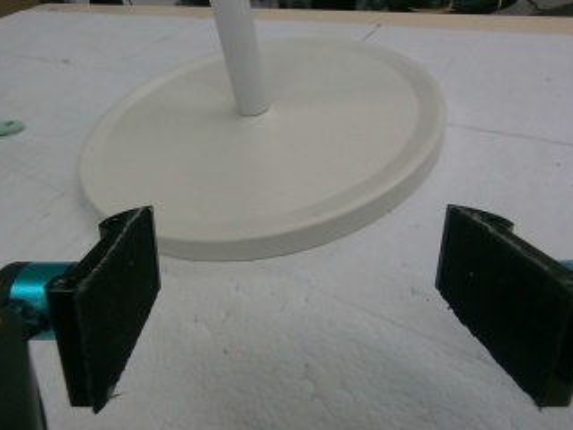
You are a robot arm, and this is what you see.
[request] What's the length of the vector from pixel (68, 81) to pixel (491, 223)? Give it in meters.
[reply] 0.365 m
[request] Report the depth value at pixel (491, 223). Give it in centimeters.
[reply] 8.6 cm, roughly.
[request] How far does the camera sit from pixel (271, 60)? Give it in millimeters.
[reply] Estimated at 274 mm.
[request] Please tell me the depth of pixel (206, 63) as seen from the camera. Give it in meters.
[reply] Roughly 0.287 m from the viewpoint.
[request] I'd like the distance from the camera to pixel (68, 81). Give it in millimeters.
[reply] Approximately 333 mm.
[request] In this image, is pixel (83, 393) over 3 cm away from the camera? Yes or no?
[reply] yes
